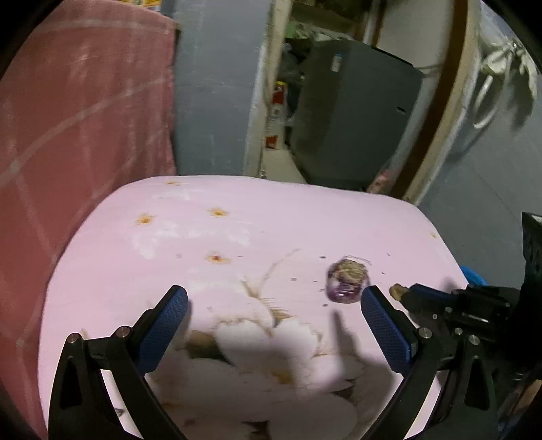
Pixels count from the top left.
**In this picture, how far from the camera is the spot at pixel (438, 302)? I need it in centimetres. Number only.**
12.0

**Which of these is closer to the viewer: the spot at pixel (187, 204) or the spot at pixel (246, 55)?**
spot at pixel (187, 204)

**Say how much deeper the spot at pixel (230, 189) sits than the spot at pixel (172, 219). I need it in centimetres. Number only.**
5.0

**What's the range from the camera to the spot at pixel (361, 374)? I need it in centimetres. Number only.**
10.0

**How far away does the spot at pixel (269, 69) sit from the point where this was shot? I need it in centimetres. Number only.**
41.2

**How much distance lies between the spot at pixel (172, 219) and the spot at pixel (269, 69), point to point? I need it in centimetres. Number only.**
47.1

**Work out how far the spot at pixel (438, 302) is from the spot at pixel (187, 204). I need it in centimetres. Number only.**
23.8

